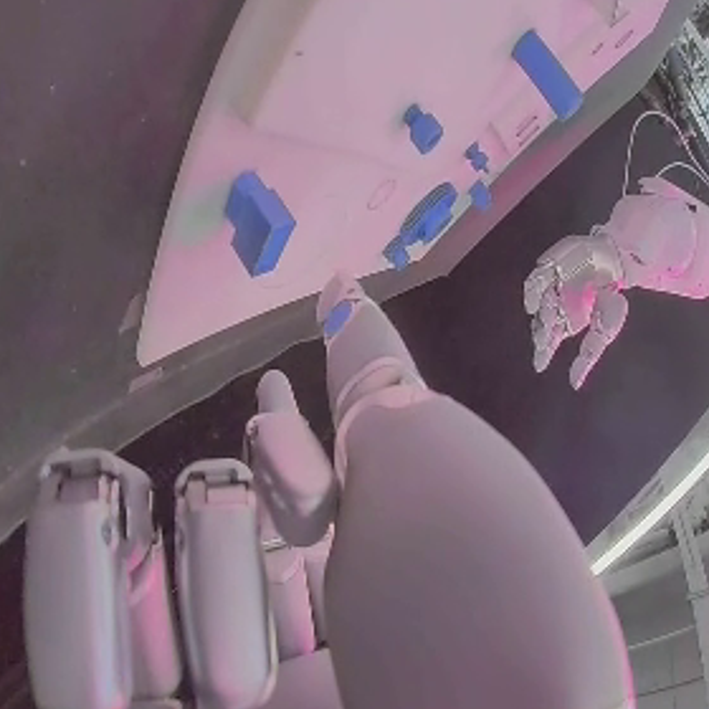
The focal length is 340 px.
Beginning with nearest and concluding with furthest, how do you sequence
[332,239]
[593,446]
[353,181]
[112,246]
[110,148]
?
1. [110,148]
2. [112,246]
3. [353,181]
4. [332,239]
5. [593,446]

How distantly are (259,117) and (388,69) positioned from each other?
0.050 m

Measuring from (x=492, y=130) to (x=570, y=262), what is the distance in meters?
0.179

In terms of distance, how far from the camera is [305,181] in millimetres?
151

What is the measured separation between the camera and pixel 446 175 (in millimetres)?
281

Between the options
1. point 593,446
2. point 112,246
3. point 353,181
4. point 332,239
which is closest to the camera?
point 112,246

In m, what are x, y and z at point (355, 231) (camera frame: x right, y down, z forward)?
(0.001, -0.071, 0.245)

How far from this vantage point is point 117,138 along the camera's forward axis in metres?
0.075

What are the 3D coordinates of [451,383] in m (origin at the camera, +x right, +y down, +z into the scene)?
(0.356, 0.079, 1.222)

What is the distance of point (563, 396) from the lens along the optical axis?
1.137 metres

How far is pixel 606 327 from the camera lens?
1.053ft

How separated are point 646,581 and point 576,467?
247.5cm

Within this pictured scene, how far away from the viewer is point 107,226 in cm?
9.3

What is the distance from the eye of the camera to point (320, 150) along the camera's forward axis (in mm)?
138

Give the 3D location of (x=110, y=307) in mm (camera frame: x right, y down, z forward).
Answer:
(-96, -19, 118)

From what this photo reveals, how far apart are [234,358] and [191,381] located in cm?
5.0

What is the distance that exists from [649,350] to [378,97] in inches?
57.98

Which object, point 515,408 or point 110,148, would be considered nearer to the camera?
point 110,148

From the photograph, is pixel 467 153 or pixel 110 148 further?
pixel 467 153

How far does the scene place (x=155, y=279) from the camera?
0.414ft

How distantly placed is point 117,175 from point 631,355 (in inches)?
59.18

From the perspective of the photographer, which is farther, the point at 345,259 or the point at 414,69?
the point at 345,259

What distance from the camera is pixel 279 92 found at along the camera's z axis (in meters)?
0.089
